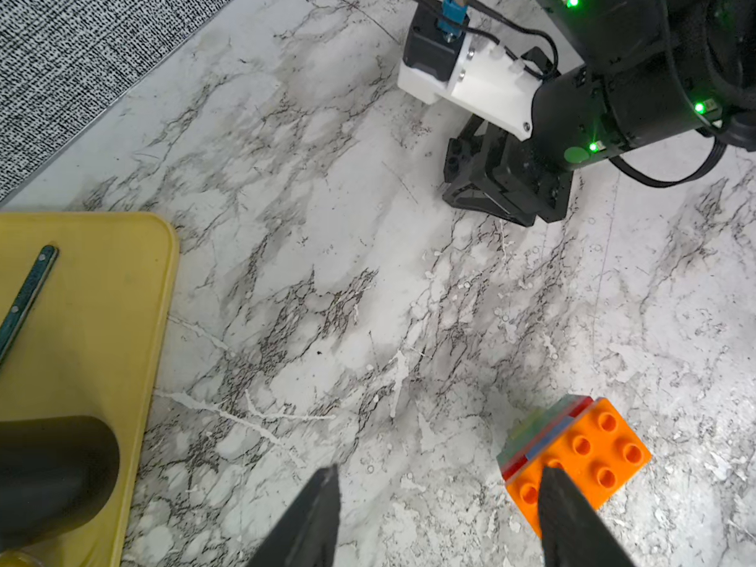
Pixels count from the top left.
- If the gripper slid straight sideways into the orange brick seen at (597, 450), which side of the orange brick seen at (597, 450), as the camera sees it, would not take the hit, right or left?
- right
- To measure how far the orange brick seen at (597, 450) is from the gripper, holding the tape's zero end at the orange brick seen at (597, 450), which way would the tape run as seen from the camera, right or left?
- left
